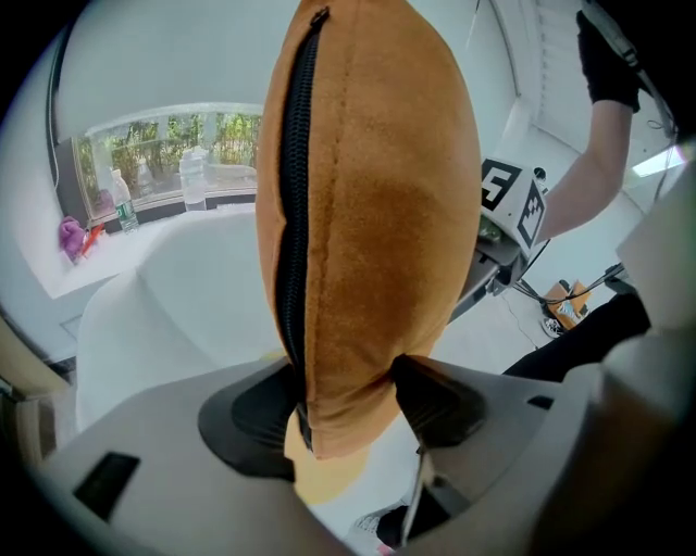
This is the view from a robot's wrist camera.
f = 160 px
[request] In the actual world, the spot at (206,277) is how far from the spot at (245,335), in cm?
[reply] 14.0
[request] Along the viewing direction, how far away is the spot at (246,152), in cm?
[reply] 62.4
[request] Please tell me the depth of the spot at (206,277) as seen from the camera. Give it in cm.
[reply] 25.8
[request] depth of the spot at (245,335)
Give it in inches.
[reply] 11.7
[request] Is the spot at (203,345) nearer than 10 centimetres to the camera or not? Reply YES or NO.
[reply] NO
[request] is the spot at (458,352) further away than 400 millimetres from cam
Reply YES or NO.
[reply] YES
